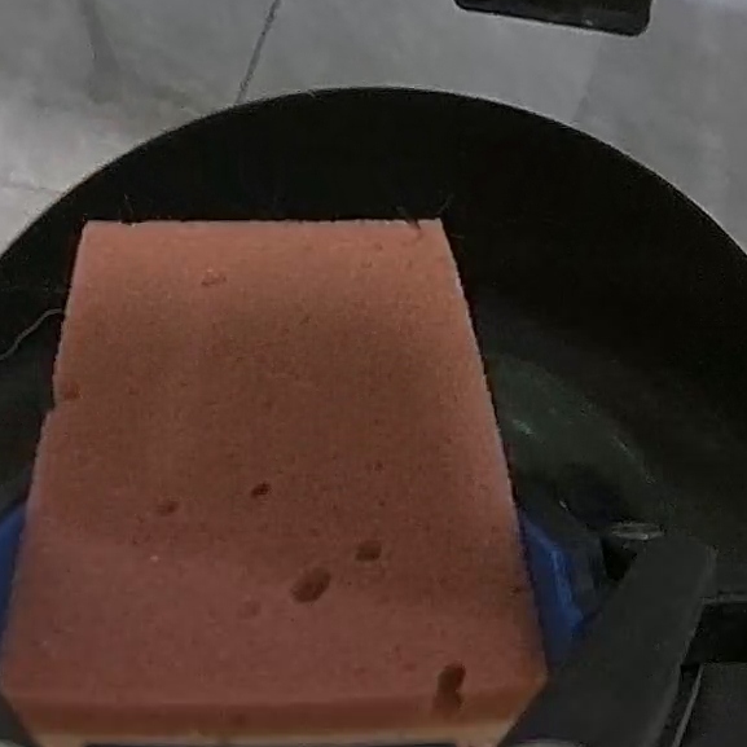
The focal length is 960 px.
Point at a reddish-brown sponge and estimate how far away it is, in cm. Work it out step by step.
Location: (272, 478)
Edges: (27, 494), (512, 487)
Span in pixels = √((512 − 27)² + (494 − 487)²) = 485 px
True span ≈ 6.3 cm
Depth = focal length × true span / span in pixels = 960 × 6.3 / 485 = 12.5 cm
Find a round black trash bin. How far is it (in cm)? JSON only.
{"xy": [723, 348], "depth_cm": 22.5}
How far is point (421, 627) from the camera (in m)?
0.104
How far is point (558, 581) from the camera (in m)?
0.100
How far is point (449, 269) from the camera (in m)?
0.158
